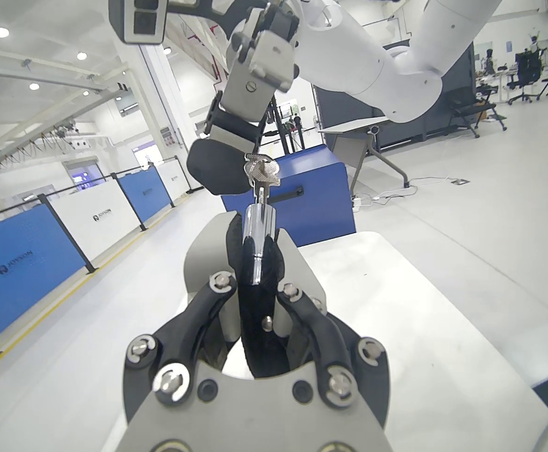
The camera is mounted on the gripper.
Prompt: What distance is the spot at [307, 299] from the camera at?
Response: 0.087 meters.

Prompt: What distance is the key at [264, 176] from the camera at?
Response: 0.144 meters.

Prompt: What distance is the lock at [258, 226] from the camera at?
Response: 0.128 meters.

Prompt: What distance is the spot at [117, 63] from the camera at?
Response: 4.553 meters.

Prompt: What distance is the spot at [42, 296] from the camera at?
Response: 2.245 meters.

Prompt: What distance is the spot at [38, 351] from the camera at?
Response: 1.522 meters.

